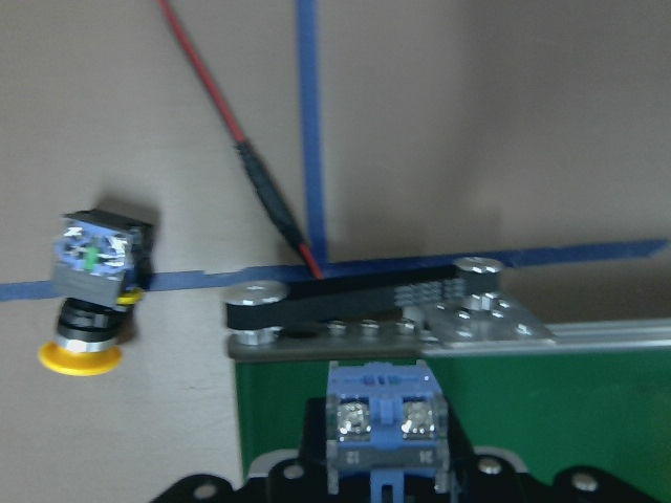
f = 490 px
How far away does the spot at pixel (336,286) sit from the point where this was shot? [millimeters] 210
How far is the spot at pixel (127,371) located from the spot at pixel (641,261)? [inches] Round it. 11
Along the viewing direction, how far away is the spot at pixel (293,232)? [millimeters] 251
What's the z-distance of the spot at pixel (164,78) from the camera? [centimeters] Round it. 24
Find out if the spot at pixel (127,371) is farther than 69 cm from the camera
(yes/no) No
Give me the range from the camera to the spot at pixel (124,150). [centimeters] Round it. 25
